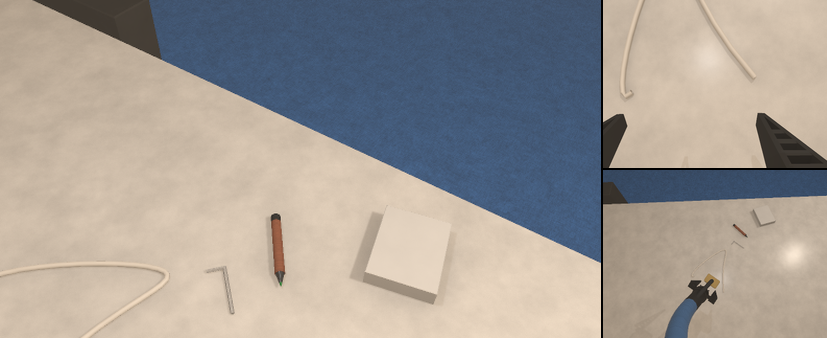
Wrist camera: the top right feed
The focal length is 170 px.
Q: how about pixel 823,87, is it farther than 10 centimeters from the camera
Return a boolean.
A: true
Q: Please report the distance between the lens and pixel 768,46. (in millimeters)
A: around 236 millimeters
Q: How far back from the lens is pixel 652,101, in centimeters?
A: around 23.3 centimeters
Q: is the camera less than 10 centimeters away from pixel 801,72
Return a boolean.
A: false
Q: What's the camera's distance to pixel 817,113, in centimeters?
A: around 22.5 centimeters
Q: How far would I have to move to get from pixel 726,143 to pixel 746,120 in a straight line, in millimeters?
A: around 40 millimeters
